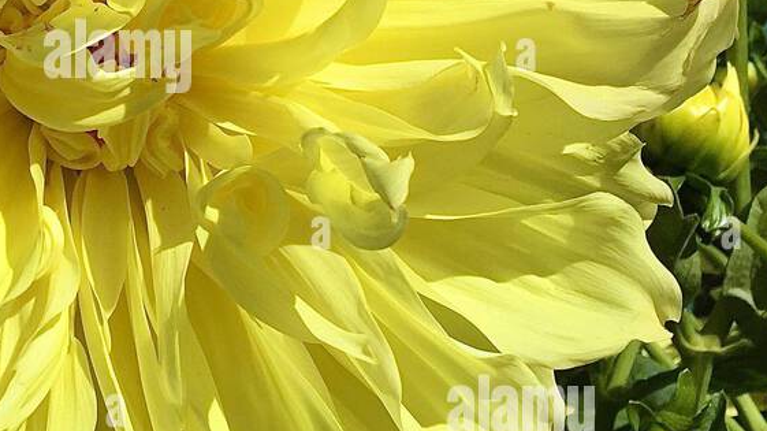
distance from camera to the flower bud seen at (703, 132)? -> 43.4 cm.
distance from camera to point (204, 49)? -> 35.7 cm.
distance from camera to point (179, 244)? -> 35.2 cm.
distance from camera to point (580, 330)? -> 35.0 cm.
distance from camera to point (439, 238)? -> 36.0 cm.
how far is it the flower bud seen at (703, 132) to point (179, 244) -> 15.0 cm.
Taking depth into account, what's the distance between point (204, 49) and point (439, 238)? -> 5.8 cm.
